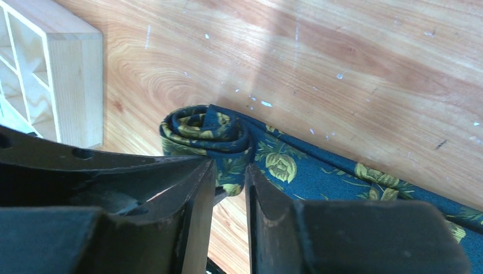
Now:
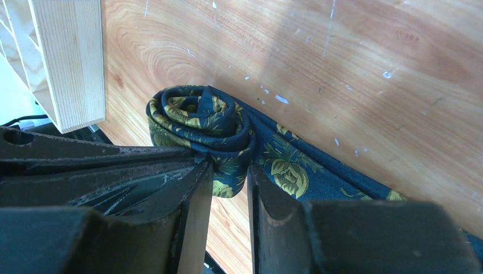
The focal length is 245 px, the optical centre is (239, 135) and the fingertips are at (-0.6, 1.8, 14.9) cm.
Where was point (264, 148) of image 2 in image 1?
[258, 146]
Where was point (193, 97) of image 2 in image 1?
[196, 116]
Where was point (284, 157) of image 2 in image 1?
[275, 151]
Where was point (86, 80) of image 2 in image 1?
[87, 108]
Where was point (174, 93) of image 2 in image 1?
[180, 115]
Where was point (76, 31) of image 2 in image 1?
[81, 65]
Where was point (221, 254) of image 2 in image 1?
[222, 255]
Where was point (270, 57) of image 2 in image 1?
[254, 72]
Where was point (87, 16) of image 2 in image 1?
[91, 52]
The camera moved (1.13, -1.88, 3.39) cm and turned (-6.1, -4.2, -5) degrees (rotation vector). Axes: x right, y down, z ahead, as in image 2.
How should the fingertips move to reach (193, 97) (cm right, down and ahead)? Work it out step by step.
Match in image 1: (196, 116)
Lens distortion: small
Without the rotation = (196, 116) rotated by (6.1, 4.2, 5) degrees = (217, 87)
Disparity in x = 217 − 193 = 24 px
Pixels from centre = 217 − 239 = -22 px
Depth = (focal length × move right − pixels from centre × move ahead) / disparity = (245 × 1.13 − (-22) × 3.39) / 24 = (276.85 − (-74.58)) / 24 = 351.43 / 24 = 14.6 cm
Right of the camera = (x − centre x) × depth / focal length = (193 − 239) × 14.6 / 245 = -2.7 cm
Down from the camera = (y − centre y) × depth / focal length = (97 − 135) × 14.6 / 245 = -2.3 cm
From the fingertips = (right, down, depth) − fingertips = (-2.7, -2.3, 14.6) − (-0.6, 1.8, 14.9) = (-2.1, -4.1, -0.3) cm
Is that point where the fingertips would close? no
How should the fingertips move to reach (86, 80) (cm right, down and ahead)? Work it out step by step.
Match in image 1: (87, 108)
Lens distortion: small
Without the rotation = (87, 108) rotated by (6.1, 4.2, 5) degrees = (112, 71)
Disparity in x = 112 − 86 = 26 px
Pixels from centre = 112 − 239 = -127 px
Depth = (focal length × move right − pixels from centre × move ahead) / disparity = (245 × 1.13 − (-127) × 3.39) / 26 = (276.85 − (-430.53)) / 26 = 707.38 / 26 = 27.2 cm
Right of the camera = (x − centre x) × depth / focal length = (86 − 239) × 27.2 / 245 = -17.0 cm
Down from the camera = (y − centre y) × depth / focal length = (80 − 135) × 27.2 / 245 = -6.1 cm
From the fingertips = (right, down, depth) − fingertips = (-17.0, -6.1, 27.2) − (-0.6, 1.8, 14.9) = (-16.4, -7.9, 12.3) cm
Is that point where the fingertips would close? no
